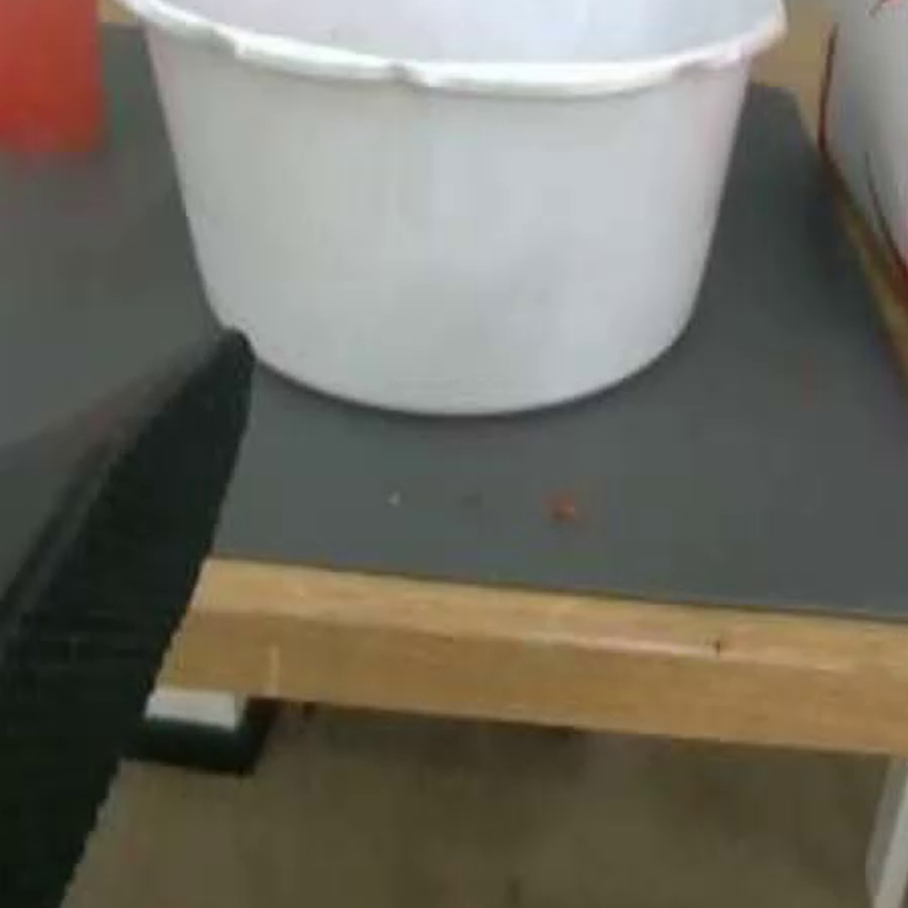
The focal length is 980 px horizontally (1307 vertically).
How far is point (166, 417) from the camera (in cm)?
9.8
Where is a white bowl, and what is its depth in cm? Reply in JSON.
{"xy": [451, 142], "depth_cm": 26.2}
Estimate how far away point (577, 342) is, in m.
0.303
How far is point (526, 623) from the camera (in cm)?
25.6
